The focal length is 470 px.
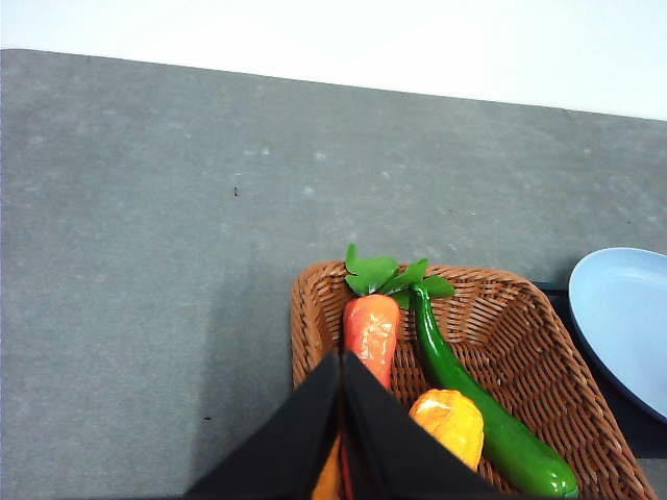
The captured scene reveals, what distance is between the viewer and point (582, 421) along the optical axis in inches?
12.12

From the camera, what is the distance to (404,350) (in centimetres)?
37.5

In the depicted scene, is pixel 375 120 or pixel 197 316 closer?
pixel 197 316

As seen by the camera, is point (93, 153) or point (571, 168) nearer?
point (93, 153)

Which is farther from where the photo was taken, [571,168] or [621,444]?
[571,168]

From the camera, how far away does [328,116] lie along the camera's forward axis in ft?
2.178

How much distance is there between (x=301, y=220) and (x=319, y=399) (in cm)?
40.0

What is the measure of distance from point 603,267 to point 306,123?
39.8 centimetres

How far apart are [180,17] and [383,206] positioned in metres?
0.398

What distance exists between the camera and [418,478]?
0.071 metres

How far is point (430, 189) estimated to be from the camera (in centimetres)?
57.1

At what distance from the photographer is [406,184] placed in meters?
0.570

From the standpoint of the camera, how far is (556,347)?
34.1cm

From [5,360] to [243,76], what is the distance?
512mm

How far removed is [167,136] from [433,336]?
39.8 cm

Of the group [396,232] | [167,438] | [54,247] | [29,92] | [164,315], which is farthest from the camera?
[29,92]

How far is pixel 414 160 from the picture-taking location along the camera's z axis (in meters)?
0.611

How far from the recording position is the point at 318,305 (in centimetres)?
33.6

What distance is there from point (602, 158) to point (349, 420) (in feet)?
2.394

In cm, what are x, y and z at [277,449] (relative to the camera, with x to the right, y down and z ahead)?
(-1.2, 3.3, 7.9)

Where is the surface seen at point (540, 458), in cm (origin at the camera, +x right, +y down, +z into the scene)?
(11.7, 12.7, 28.9)

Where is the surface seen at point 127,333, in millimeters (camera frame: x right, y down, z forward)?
(-166, 64, 360)

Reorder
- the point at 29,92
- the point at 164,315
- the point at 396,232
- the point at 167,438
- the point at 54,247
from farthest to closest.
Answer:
the point at 29,92
the point at 396,232
the point at 54,247
the point at 164,315
the point at 167,438
